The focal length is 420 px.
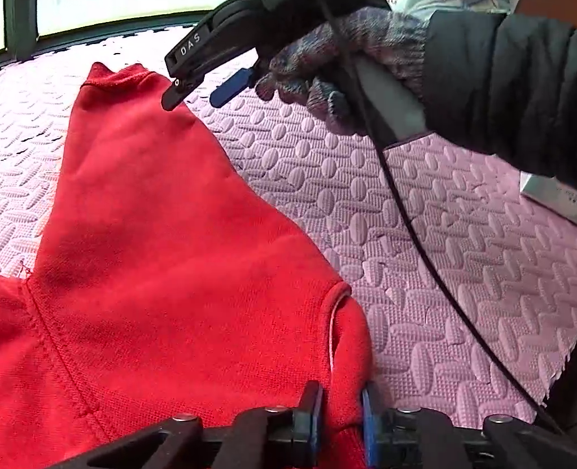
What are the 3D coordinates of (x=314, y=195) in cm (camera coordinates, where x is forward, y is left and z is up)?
(33.6, -2.0, 3.1)

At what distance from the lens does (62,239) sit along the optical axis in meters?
0.225

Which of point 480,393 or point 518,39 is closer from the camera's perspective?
point 518,39

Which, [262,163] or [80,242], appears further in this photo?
[262,163]

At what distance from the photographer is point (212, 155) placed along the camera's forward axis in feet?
1.040

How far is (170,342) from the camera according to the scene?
196 millimetres

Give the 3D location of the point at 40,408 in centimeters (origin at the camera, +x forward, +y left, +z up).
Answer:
(15.9, 11.9, -7.5)

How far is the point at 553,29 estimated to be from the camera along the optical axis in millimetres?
189

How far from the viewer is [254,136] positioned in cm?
39.3

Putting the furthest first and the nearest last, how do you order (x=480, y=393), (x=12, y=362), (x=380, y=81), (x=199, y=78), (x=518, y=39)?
(x=199, y=78) → (x=380, y=81) → (x=480, y=393) → (x=518, y=39) → (x=12, y=362)

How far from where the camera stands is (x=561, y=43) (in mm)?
184

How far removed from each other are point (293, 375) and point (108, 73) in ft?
1.272

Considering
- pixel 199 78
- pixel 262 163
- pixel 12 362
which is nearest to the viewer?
pixel 12 362

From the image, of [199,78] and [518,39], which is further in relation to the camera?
[199,78]

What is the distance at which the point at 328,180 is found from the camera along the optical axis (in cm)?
35.4

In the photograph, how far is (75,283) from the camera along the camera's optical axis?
21.0cm

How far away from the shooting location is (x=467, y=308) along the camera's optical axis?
264mm

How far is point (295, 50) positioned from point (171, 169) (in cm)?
12.6

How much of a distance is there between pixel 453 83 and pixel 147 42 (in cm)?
53.1

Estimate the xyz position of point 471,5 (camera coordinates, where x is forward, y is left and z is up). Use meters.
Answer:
(0.600, -0.296, 0.409)

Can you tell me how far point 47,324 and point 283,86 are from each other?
20.3cm

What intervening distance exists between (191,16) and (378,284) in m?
0.658

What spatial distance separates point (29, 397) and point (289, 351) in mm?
131
